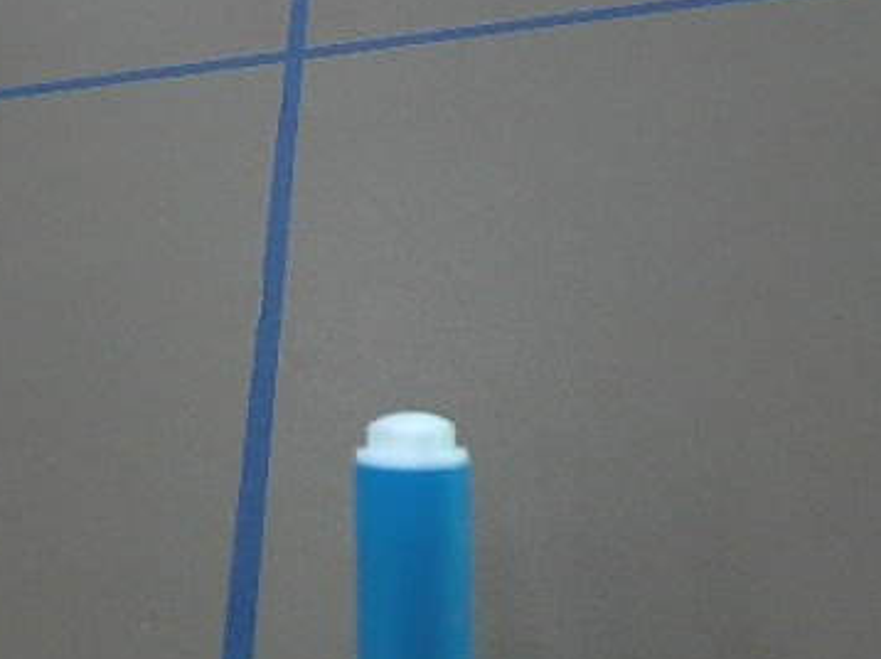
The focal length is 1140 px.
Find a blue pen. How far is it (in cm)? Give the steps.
Position in the image: (412, 473)
Edges: (358, 613), (471, 611)
Size in the image = √((471 − 358)² + (613 − 611)²) = 113 px
True size ≈ 1.7 cm
Depth = focal length × true size ÷ size in the image = 1140 × 1.7 ÷ 113 = 17.2 cm
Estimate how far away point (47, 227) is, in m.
0.522
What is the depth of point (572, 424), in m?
0.398
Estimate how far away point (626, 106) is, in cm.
53.4
